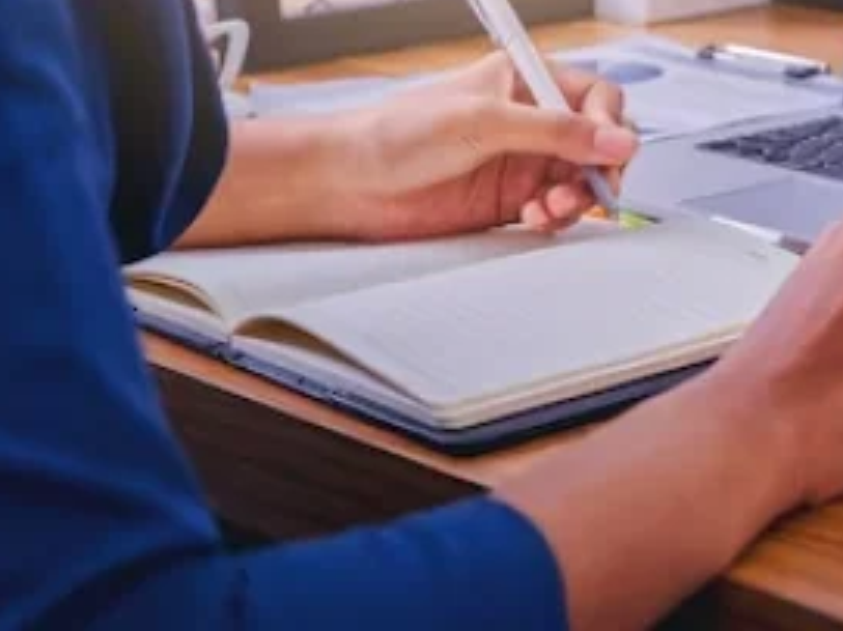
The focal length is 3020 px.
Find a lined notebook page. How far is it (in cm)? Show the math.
Location: (555, 312)
Edge pixels: (281, 318), (791, 268)
Apparent span = sqrt((791 - 281)^2 + (318 - 268)^2) = 512 px
Physical span ≈ 21.1 cm
Depth = focal length * physical span / apparent span = 3020 * 21.1 / 512 = 124.5 cm
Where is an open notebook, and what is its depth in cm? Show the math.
Location: (468, 321)
Edge pixels: (144, 321), (760, 309)
Apparent span = sqrt((760 - 144)^2 + (321 - 309)^2) = 616 px
Physical span ≈ 25.5 cm
Depth = focal length * physical span / apparent span = 3020 * 25.5 / 616 = 125.0 cm
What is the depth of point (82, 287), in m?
0.919
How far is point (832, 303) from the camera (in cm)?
112.9
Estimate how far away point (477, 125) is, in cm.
137.2
